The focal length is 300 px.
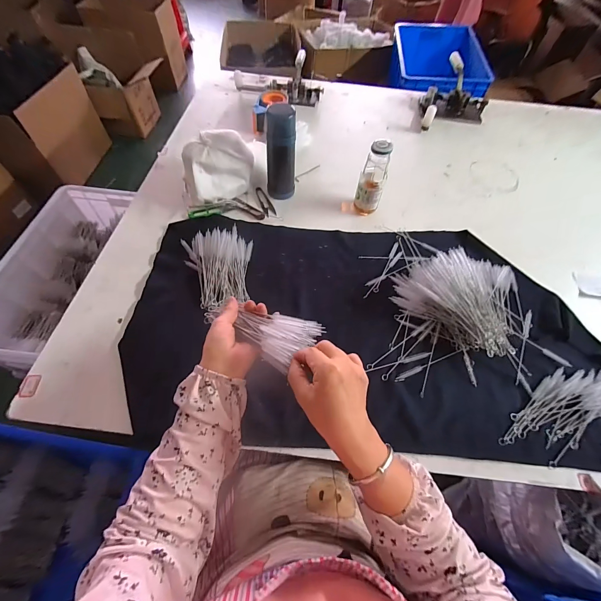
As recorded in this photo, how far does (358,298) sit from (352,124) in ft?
2.114

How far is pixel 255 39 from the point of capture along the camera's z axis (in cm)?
174.7

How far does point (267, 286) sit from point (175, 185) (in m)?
0.397

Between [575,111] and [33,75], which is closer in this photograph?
[575,111]

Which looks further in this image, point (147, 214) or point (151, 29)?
point (151, 29)

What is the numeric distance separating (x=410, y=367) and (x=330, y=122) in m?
0.799

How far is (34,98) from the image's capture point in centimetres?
130.0

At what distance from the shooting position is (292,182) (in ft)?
2.405

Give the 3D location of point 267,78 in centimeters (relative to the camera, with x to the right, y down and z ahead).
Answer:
(-11.4, -78.2, 104.8)

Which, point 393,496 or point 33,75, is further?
point 33,75

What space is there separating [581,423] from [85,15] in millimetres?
2918

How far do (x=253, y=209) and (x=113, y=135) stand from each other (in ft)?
5.536

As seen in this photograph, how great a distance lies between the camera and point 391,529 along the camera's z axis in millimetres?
296

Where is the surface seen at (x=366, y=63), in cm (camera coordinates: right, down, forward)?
(37.2, -133.6, 167.7)

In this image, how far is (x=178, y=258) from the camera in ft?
2.062

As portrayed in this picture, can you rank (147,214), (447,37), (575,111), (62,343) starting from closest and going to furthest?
(62,343), (147,214), (575,111), (447,37)

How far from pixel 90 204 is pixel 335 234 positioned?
928mm

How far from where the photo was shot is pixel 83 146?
1600 millimetres

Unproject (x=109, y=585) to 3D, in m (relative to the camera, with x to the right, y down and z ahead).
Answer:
(-0.155, 0.232, 0.242)

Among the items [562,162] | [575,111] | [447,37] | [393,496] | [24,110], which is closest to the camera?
[393,496]

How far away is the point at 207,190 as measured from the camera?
66.6 cm

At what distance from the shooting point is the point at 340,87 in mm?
1028

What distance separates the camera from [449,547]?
0.298 metres
